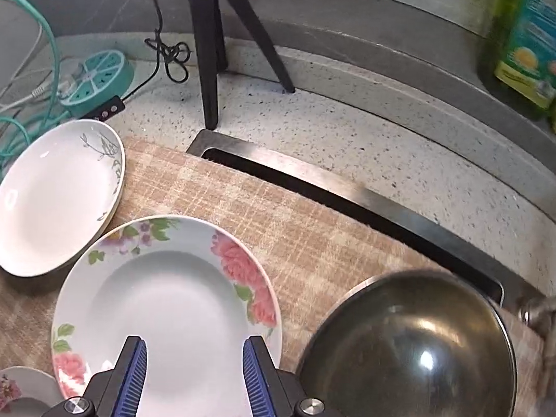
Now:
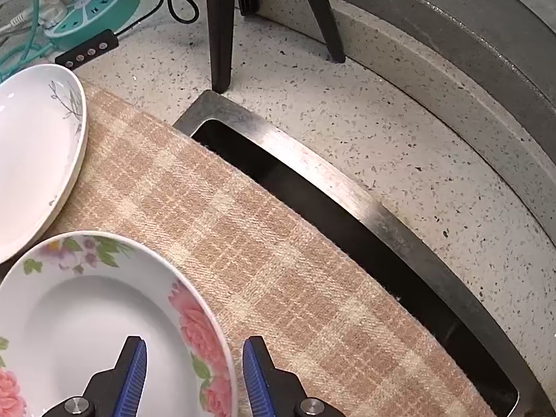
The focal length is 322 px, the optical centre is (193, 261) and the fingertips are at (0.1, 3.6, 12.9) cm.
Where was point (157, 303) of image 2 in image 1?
[202, 257]
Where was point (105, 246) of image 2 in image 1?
[157, 225]
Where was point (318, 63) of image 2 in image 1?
[277, 96]
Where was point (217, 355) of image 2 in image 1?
[255, 274]
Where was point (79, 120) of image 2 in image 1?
[113, 157]
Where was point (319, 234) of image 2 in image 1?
[301, 196]
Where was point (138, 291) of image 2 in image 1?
[186, 253]
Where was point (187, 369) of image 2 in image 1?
[233, 299]
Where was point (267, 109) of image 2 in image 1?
[248, 135]
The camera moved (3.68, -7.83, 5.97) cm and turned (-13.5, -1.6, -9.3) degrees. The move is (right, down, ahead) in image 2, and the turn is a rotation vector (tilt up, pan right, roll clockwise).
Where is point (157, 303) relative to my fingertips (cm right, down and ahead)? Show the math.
In image 1: (202, 257)
Lens distortion: small
With the camera's turn undone = (202, 257) rotated by (13.5, 1.6, 9.3) degrees = (218, 182)
Parallax in y = 182 - 303 = -121 px
Pixels from centre = 182 - 261 = -79 px
Depth = (focal length * move down - pixels from centre * move ahead) / parallax = (322 * (-7.83) - (-79) * 5.97) / (-121) = (-2521.26 - (-471.63)) / (-121) = -2049.63 / (-121) = 16.9 cm
Right of the camera = (x - centre x) * depth / focal length = (157 - 193) * 16.9 / 322 = -1.9 cm
Down from the camera = (y - centre y) * depth / focal length = (303 - 261) * 16.9 / 322 = 2.2 cm
Offset = (right, down, depth) - fingertips = (-1.9, 2.2, 16.9) - (0.1, 3.6, 12.9) = (-2.0, -1.4, 4.0) cm
Between the fingers? no
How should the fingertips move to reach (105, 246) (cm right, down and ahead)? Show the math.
In image 1: (157, 225)
Lens distortion: small
With the camera's turn undone = (157, 225) rotated by (13.5, 1.6, 9.3) degrees = (177, 140)
Parallax in y = 140 - 246 = -106 px
Pixels from centre = 140 - 261 = -121 px
Depth = (focal length * move down - pixels from centre * move ahead) / parallax = (322 * (-7.83) - (-121) * 5.97) / (-106) = (-2521.26 - (-722.37)) / (-106) = -1798.89 / (-106) = 17.0 cm
Right of the camera ≈ -4.8 cm
Down from the camera ≈ -0.8 cm
Offset = (right, down, depth) - fingertips = (-4.8, -0.8, 17.0) - (0.1, 3.6, 12.9) = (-4.9, -4.4, 4.1) cm
Between the fingers? no
